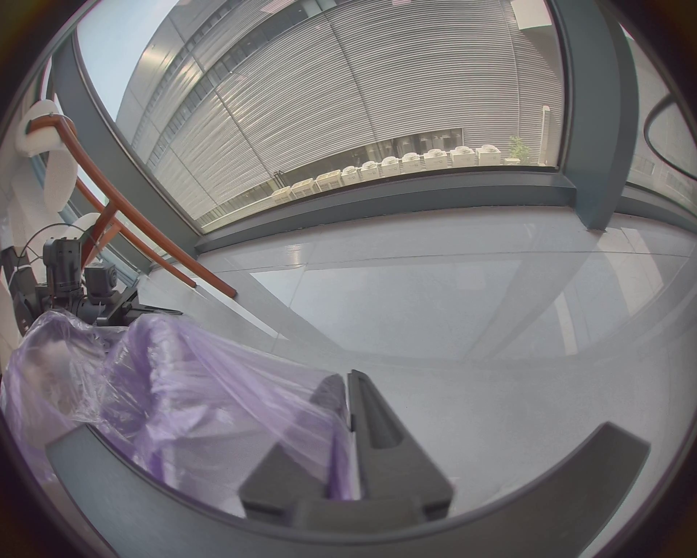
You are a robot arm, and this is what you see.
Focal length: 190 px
<question>Find the distance between the spot at pixel (340, 267) and the camera. Tell me briefly.</question>
<answer>I'd estimate 393 mm.</answer>
<question>depth check: the spot at pixel (408, 378) vs the spot at pixel (219, 202), which is farther
Tell me briefly.</question>
<answer>The spot at pixel (219, 202), I'd say.</answer>
<question>What's the as-the-crow-flies distance from the spot at pixel (304, 250) to the spot at pixel (278, 269)? Tell me briefly.</question>
<answer>Roughly 84 mm.</answer>
<question>Let me check the distance from the spot at pixel (340, 267) to the spot at pixel (408, 378). Tell me briefly.</question>
<answer>About 247 mm apart.</answer>
<question>Distance between the spot at pixel (449, 140) and the spot at pixel (219, 202) please
Tell me briefly.</question>
<answer>Best guess: 818 mm.</answer>
<question>how about the spot at pixel (278, 269), is it farther than 220 mm from the camera</question>
<answer>Yes</answer>
<question>Estimate depth: the spot at pixel (449, 140). Tell me briefly.</question>
<answer>Maybe 333 mm.</answer>
